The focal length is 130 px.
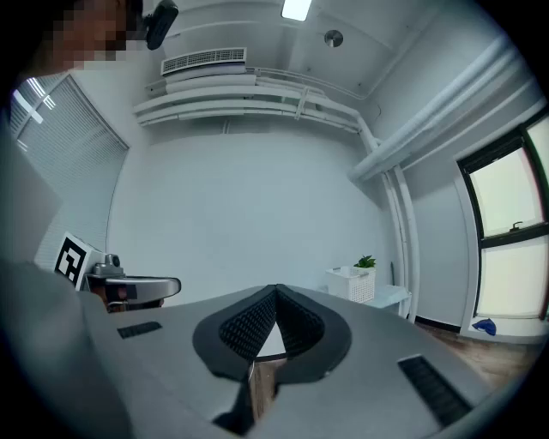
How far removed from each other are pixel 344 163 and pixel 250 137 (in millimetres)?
1284

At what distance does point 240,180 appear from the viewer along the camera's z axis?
1.270m

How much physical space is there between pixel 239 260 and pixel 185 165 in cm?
118.7

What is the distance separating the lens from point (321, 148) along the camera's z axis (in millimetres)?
1561

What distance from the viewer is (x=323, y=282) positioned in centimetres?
119.6

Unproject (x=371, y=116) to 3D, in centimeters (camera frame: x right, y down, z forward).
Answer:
(128.7, -142.7, 122.3)

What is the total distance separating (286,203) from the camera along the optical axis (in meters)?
1.303

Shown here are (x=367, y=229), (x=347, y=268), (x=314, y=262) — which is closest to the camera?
(x=347, y=268)

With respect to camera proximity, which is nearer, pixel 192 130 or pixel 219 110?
pixel 219 110

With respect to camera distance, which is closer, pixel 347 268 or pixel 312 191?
pixel 347 268

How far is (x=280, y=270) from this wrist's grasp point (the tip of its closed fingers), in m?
1.125

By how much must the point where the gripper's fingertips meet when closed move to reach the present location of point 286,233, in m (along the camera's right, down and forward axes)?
(0.103, 0.068, 1.131)

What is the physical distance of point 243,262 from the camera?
1.111 m

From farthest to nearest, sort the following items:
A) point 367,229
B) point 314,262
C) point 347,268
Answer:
point 367,229 → point 314,262 → point 347,268

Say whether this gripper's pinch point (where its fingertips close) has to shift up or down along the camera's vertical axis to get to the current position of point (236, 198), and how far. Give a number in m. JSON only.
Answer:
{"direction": "up", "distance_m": 0.275}

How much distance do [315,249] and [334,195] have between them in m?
0.679

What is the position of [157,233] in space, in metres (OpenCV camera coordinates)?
(-1.180, 0.124, 1.005)

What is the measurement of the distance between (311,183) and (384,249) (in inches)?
51.89

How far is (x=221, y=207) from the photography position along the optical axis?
1.181 meters

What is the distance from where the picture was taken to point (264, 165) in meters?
1.355

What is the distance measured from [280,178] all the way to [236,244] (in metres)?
0.818

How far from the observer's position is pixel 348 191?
1.486m

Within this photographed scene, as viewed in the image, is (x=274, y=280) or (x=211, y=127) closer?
(x=274, y=280)

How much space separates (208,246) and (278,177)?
99.2cm

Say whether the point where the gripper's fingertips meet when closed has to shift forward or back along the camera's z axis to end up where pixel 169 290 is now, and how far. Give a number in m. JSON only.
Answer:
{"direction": "forward", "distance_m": 0.032}

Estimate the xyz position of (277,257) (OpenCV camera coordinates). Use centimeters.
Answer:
(0.5, 34.0, 117.5)

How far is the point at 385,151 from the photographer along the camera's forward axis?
933 mm
